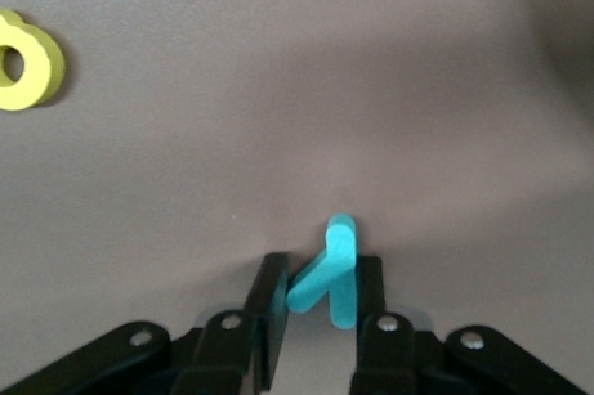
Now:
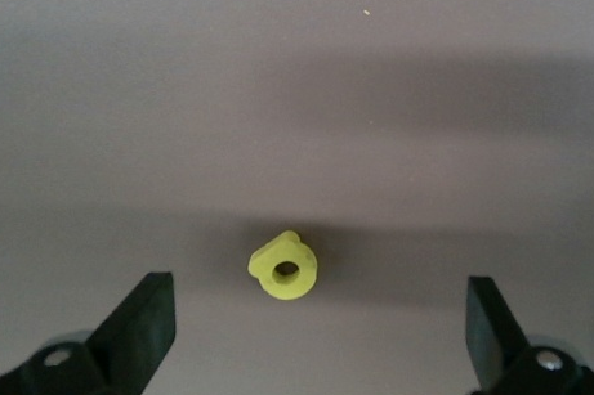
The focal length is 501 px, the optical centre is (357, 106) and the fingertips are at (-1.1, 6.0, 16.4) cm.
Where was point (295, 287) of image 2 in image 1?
[23, 90]
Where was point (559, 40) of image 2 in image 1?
out of view
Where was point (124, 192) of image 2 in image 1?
out of view
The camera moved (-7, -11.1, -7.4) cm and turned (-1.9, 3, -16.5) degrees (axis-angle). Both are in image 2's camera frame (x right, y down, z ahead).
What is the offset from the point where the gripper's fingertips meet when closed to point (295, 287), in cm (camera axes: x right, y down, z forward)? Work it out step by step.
Same point in image 1: (23, 90)
Lens distortion: small
Corrected for the turn = (23, 90) rotated by (1.9, -3, 16.5) degrees = (4, -29)
Parallax in y = -29 - 287 = -316 px
Pixels from centre = -29 - 106 = -135 px
Depth = (focal length * move down - pixels from centre * move ahead) / parallax = (501 * (-11.1) - (-135) * (-7.4)) / (-316) = (-5561.1 - 999) / (-316) = -6560.1 / (-316) = 20.8 cm
Right of the camera = (x - centre x) * depth / focal length = (295 - 357) * 20.8 / 501 = -2.6 cm
Down from the camera = (y - centre y) * depth / focal length = (287 - 106) * 20.8 / 501 = 7.5 cm
Offset = (right, down, depth) - fingertips = (-2.6, 7.5, 20.8) - (-1.1, 6.0, 16.4) = (-1.5, 1.5, 4.4) cm
Between the fingers? no
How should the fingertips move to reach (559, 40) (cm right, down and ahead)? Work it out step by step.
Same point in image 1: out of view, so can't triangulate
Depth by eye ~ 19.2 cm
Right of the camera = (x - centre x) * depth / focal length = (559 - 357) * 19.2 / 501 = 7.7 cm
Down from the camera = (y - centre y) * depth / focal length = (40 - 106) * 19.2 / 501 = -2.5 cm
Offset = (right, down, depth) - fingertips = (7.7, -2.5, 19.2) - (-1.1, 6.0, 16.4) = (8.8, -8.5, 2.8) cm
Between the fingers? no
